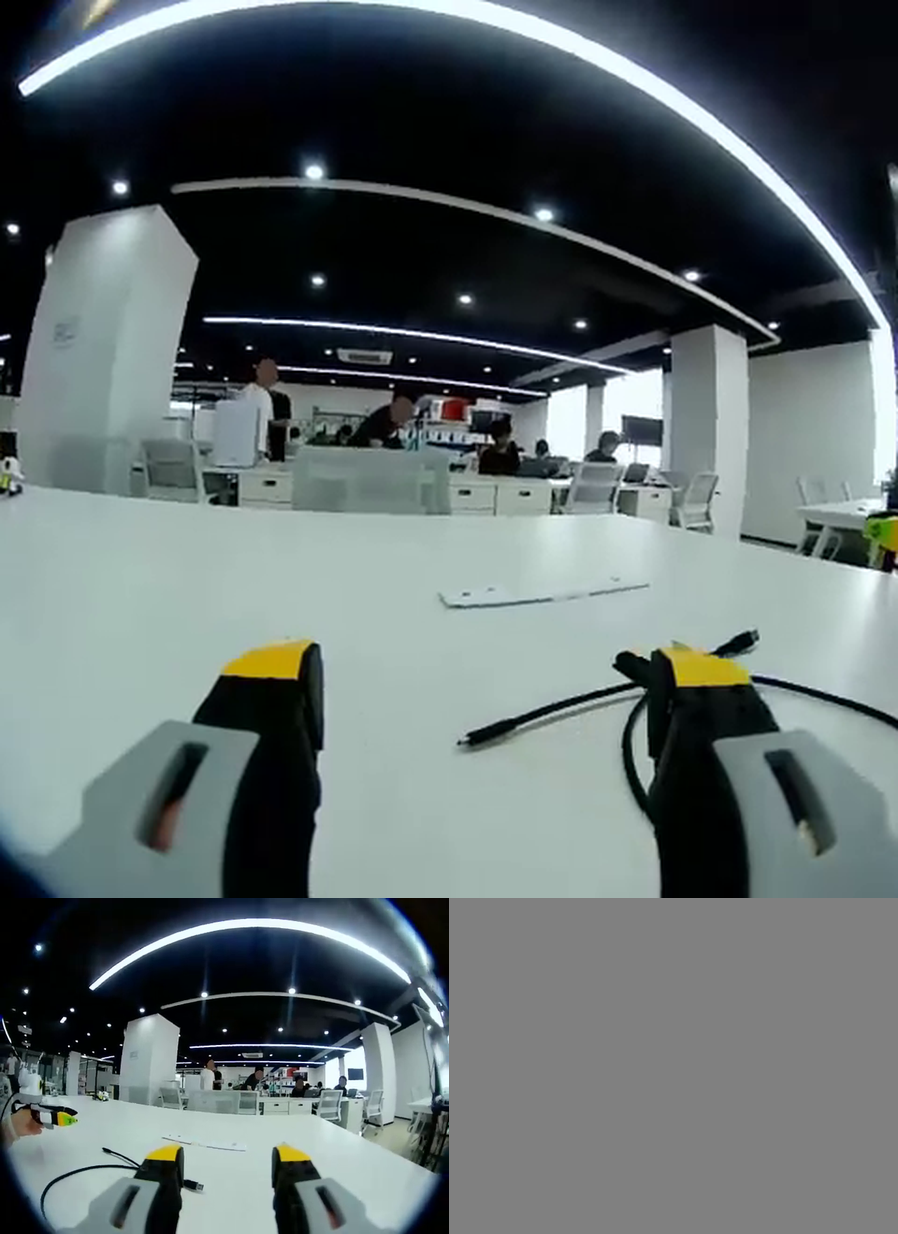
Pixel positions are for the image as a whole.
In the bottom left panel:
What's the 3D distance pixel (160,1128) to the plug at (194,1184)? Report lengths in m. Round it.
~0.44m
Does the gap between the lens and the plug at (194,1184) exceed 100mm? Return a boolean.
true
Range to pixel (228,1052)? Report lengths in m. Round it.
~5.49m
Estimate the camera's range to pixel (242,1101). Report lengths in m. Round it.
~2.32m
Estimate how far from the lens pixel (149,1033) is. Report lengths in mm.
~2825mm
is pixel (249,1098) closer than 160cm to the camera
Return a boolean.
false
